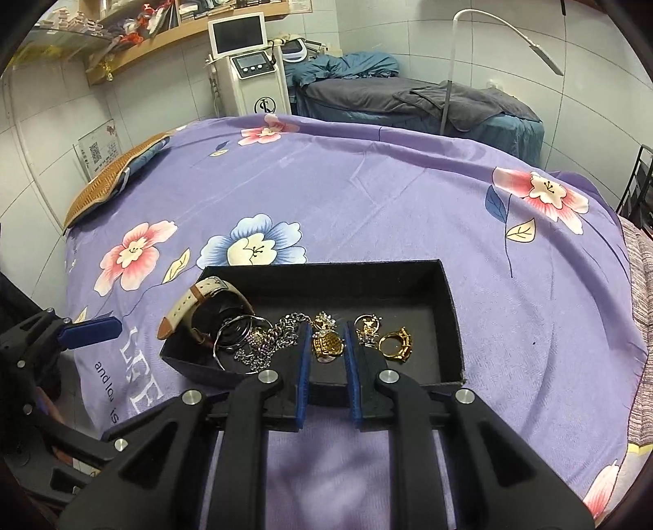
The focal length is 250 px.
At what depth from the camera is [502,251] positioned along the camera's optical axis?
0.208m

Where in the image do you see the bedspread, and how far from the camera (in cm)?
(367, 195), 32.0 cm

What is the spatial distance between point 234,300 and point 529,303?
265 mm

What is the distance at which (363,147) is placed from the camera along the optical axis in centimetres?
41.6

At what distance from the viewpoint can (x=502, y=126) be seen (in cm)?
56.2

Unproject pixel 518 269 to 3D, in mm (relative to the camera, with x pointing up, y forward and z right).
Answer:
(-5, 188, 183)

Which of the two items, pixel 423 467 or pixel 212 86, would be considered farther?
pixel 212 86

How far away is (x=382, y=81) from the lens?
1.251 metres

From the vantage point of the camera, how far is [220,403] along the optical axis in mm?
70

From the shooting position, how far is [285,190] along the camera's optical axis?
361 millimetres

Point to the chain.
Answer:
(269,338)

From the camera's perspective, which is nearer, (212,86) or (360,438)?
(360,438)

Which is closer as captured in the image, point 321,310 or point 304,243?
point 321,310

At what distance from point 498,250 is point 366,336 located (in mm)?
165

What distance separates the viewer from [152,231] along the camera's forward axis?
1.088 feet

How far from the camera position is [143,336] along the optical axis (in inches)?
7.76

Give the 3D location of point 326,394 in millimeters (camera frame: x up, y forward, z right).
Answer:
(-72, 126, 0)

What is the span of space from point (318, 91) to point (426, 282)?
158.4 cm

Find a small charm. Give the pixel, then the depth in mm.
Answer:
(367,328), 174 mm

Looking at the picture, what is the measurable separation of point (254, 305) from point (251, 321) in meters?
0.019
